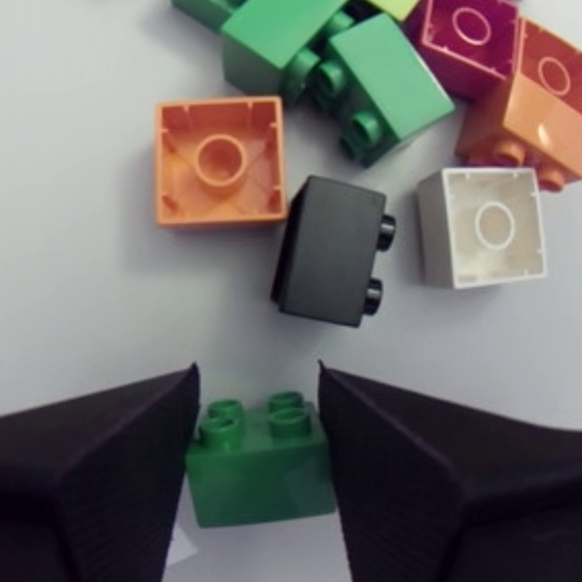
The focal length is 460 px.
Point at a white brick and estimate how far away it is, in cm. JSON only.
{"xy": [482, 226], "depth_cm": 11.6}
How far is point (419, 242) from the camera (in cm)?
13.5
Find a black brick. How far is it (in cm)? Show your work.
Position in the image: (328, 248)
Edges: (321, 320), (349, 183)
Apparent size = sqrt((349 - 321)**2 + (320 - 183)**2) = 140 px
Physical size ~ 3.1 cm
Distance from the camera = focal length * physical size / apparent size = 460 * 3.1 / 140 = 10.2 cm
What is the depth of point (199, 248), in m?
0.133
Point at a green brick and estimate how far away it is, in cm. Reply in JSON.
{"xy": [261, 468], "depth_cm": 9.4}
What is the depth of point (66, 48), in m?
0.134
